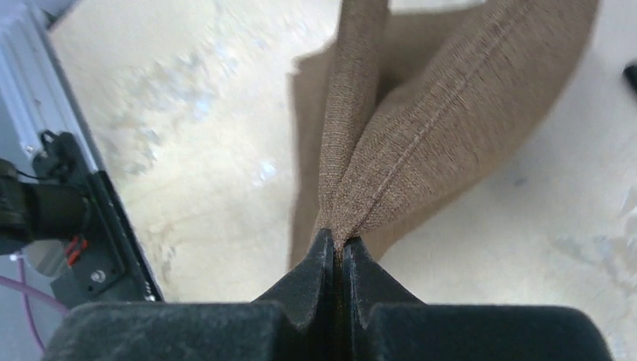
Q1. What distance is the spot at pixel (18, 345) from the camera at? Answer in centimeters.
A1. 48.3cm

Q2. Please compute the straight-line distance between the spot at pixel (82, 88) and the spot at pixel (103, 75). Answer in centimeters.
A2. 3.7cm

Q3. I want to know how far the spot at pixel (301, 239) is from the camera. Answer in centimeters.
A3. 36.3cm

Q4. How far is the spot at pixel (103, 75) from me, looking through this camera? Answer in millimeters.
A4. 483mm

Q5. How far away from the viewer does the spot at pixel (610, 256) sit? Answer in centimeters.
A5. 27.0cm

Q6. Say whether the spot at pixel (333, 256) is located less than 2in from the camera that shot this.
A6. No

